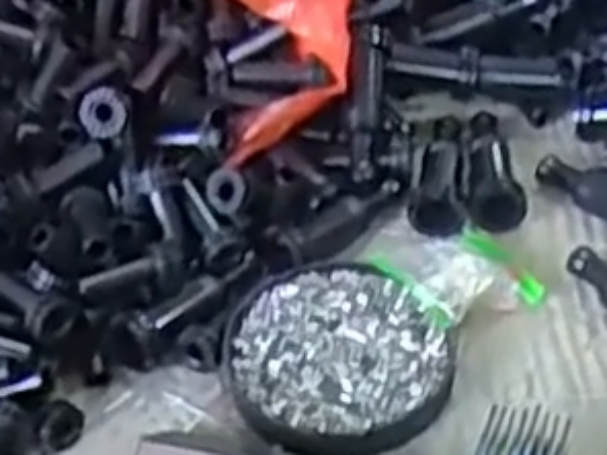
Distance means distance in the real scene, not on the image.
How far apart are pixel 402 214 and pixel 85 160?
0.131 m

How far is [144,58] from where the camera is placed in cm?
52.7

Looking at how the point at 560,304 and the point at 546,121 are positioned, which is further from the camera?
the point at 546,121

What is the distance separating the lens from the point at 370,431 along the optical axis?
445mm

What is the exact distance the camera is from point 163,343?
47.6cm

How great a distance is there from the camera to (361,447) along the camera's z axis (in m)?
0.443

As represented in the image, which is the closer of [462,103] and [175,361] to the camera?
[175,361]

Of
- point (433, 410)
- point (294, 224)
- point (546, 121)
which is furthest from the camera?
point (546, 121)

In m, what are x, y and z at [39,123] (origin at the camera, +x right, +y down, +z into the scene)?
(-0.103, -0.040, 0.514)

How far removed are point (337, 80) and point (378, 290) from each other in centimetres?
8.9

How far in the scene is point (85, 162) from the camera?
1.647 ft

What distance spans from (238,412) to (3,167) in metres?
0.134

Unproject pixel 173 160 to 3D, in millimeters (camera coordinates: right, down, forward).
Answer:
(-52, -27, 523)

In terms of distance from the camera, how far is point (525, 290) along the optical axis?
0.498 m

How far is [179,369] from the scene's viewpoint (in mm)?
483

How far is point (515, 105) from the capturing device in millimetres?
587

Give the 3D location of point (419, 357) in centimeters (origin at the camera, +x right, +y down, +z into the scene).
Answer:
(4.3, 4.9, 47.2)

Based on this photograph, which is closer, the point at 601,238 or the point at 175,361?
the point at 175,361

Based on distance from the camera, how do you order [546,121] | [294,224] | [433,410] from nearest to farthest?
[433,410] → [294,224] → [546,121]

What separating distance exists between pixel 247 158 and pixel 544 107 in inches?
5.76

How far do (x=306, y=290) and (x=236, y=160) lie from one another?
0.069 m

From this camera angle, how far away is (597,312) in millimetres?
496

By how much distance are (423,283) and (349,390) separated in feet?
0.166
